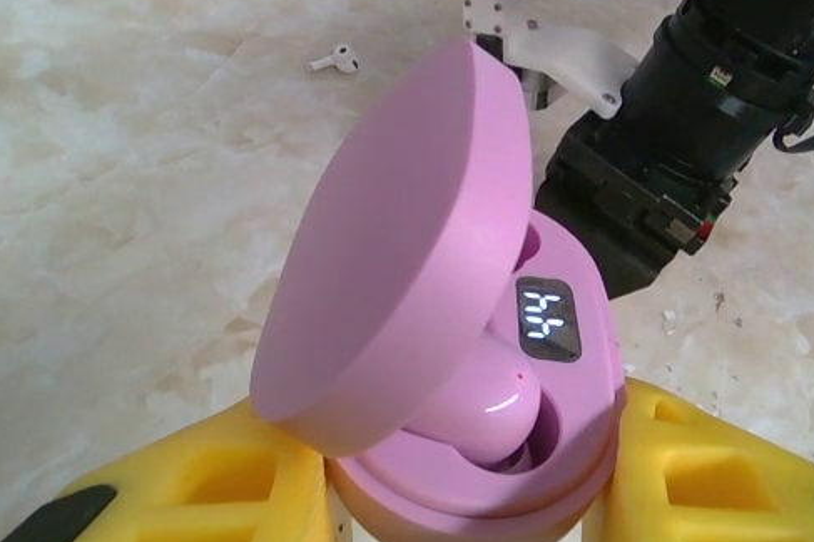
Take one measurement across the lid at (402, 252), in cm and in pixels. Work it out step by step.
Real span ≈ 4.4 cm
Endpoints: (303, 439), (502, 65)
Span in pixels = sqrt((502 - 303)^2 + (439 - 65)^2) = 424 px
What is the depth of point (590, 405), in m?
0.078
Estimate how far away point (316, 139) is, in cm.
38.2
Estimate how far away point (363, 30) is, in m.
0.465
